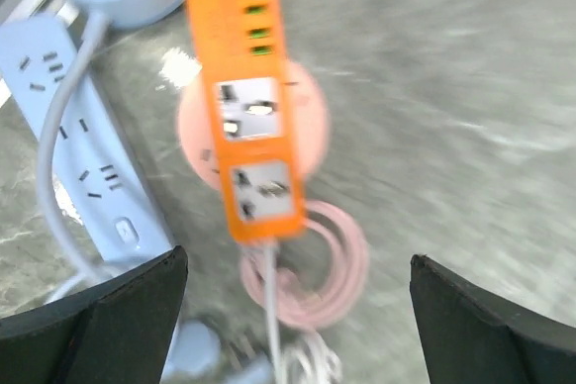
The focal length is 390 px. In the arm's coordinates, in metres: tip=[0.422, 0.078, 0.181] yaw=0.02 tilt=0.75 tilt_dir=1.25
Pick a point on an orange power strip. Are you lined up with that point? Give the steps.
Orange power strip: pixel (234, 12)
Going straight down, the gripper lands at: (258, 215)
Offset right in the image: about -0.012 m
Offset up in the image: about 0.117 m
Image right, in the arm's axes = (cos(yaw), sin(yaw)) = (cos(0.02), sin(0.02)) = (1.000, 0.020)
Image up, in the arm's axes = (-sin(yaw), cos(yaw)) = (-0.020, 1.000)
Move = offset right * image right + offset up * image up = -0.012 * (1.000, 0.020) + 0.117 * (-0.020, 1.000) = (-0.014, 0.117) m
New position = tip + move = (0.422, 0.078) + (-0.014, 0.117) = (0.408, 0.195) m
Distance to move = sqrt((-0.014)^2 + 0.117^2) = 0.118 m
Lined up (within 0.02 m)? 0.118 >= 0.02, so no
